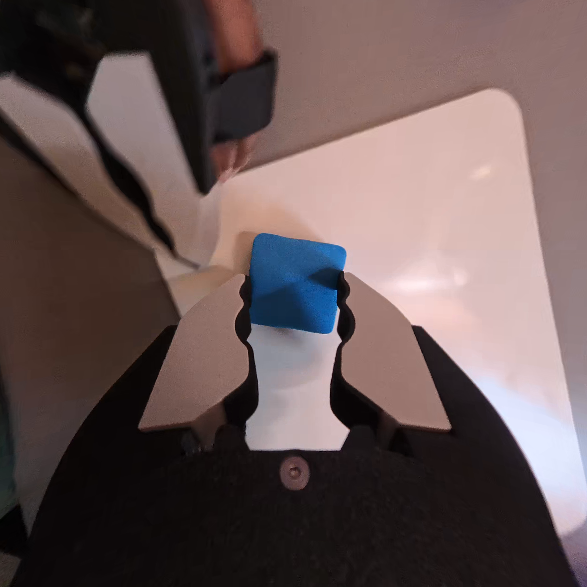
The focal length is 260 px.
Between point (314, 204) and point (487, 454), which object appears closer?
point (487, 454)

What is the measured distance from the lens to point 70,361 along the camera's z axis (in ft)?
0.515

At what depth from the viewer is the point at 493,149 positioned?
154mm

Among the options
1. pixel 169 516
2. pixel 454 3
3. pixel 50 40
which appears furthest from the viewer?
pixel 454 3

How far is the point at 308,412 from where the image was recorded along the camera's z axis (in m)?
0.170

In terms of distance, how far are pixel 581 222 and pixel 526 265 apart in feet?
0.145

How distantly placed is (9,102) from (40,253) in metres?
0.093

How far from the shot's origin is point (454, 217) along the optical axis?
0.158 metres

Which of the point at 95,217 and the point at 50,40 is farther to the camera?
the point at 95,217

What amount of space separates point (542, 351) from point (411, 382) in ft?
0.572

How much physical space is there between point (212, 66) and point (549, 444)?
0.296m

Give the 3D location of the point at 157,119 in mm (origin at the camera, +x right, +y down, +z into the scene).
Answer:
(-41, -52, 77)

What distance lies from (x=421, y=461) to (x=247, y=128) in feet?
0.395

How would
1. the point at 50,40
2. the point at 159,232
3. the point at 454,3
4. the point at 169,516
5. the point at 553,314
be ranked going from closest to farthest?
the point at 169,516, the point at 50,40, the point at 159,232, the point at 454,3, the point at 553,314

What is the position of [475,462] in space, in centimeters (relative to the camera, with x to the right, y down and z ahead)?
(3.9, 3.6, 5.4)

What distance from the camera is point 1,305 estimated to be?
5.89 inches

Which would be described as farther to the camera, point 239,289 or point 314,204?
point 314,204

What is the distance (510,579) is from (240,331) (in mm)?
83

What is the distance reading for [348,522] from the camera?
0.142 ft

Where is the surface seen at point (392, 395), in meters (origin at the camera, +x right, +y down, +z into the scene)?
(0.027, 0.027, 0.068)

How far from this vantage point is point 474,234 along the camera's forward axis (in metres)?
0.161

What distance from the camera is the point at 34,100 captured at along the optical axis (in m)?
0.080

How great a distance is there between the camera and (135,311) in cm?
15.5
